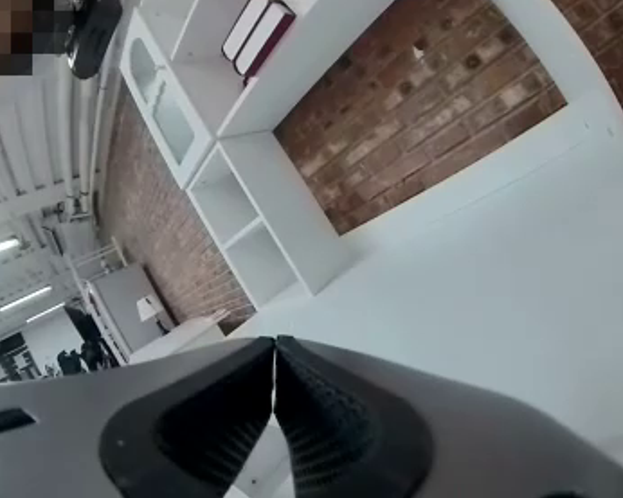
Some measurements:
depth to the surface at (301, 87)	26.3 in.
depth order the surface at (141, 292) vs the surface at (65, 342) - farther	The surface at (65, 342).
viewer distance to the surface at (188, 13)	28.9 in.
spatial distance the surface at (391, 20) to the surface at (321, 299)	29.2 in.
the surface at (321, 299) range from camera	26.5 in.
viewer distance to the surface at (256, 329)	29.7 in.
